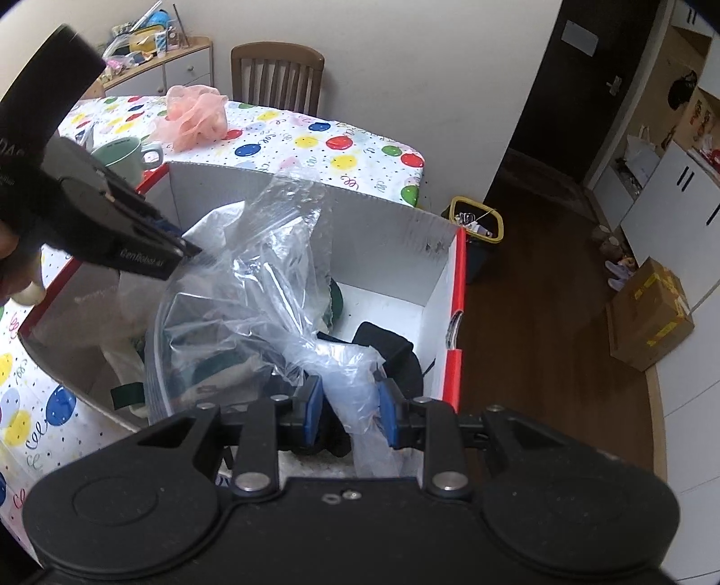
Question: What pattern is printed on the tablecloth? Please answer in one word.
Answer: Dots

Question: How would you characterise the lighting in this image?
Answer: The table area is brightly lit, while the doorway in the background is darker.

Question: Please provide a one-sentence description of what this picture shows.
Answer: A black gripper with blue-tipped jaws is positioned at an open box containing a clear plastic bag and other items, on a table in a room, with another black device at the left.

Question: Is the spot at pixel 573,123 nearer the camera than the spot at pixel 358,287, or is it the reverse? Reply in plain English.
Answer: The spot at pixel 358,287, by the look of it.

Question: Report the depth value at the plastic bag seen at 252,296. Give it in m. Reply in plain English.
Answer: Depth: 0.168 m.

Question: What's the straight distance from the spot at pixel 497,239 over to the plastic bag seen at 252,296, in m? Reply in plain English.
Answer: Best guess: 1.180 m.

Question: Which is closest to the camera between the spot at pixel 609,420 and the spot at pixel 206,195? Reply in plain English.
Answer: The spot at pixel 206,195 sits closer.

